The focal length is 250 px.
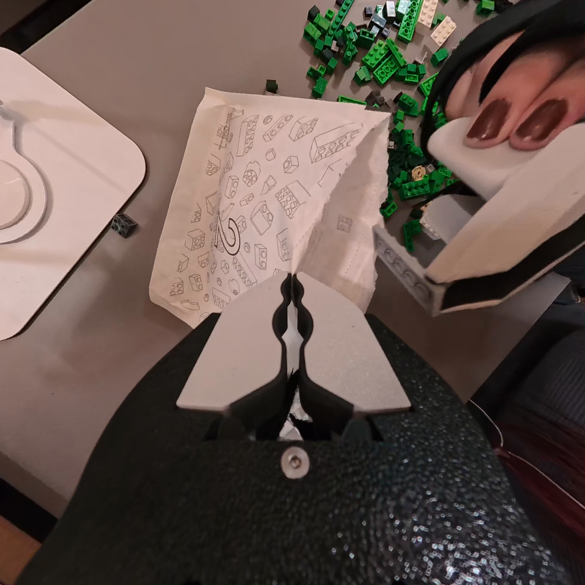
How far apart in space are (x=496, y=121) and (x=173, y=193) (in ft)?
0.767

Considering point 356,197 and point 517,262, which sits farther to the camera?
point 356,197

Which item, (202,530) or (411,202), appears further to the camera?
(411,202)

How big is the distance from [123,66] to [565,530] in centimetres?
55.1

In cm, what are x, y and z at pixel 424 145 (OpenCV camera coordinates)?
(13.1, -14.6, 24.4)

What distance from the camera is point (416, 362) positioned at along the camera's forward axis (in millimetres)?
76

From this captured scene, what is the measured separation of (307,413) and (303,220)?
0.095 m

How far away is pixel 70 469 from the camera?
9.27 inches

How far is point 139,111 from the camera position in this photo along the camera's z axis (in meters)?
0.238

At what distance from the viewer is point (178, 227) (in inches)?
8.93

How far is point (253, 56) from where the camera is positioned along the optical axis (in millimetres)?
254

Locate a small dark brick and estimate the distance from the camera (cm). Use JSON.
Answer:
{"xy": [124, 225], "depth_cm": 23.0}

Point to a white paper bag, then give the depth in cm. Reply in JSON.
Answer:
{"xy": [269, 202], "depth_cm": 15.5}

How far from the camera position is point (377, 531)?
41 mm

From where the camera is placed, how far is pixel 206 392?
67 mm

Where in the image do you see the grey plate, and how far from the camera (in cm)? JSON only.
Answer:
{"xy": [402, 266], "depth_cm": 10.2}

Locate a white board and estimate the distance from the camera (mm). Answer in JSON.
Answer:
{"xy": [63, 177], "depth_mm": 226}

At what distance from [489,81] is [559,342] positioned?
0.314m

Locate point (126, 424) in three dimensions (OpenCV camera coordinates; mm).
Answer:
(-40, 32, 60)

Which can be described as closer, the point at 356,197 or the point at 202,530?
the point at 202,530

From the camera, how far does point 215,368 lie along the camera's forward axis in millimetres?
73
